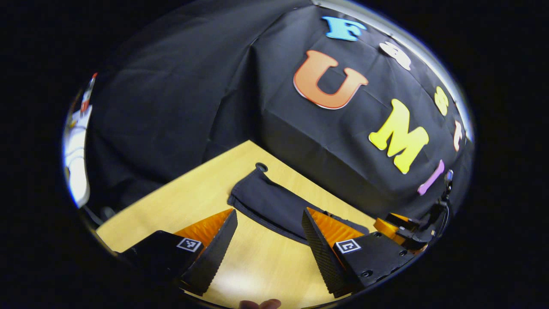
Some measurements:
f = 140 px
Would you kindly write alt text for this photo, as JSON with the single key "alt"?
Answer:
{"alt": "Fisheye view of two black and orange gripper jaws over a light wooden table with a piece of black fabric on it, and colourful letters on a dark backdrop behind."}
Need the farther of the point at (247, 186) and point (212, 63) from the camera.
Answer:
point (212, 63)
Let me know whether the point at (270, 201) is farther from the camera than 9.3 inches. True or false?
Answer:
True
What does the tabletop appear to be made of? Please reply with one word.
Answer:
Wood
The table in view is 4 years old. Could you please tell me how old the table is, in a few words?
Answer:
4 years old
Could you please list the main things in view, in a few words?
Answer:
Colourful letters, black fabric, a table, gripper jaws
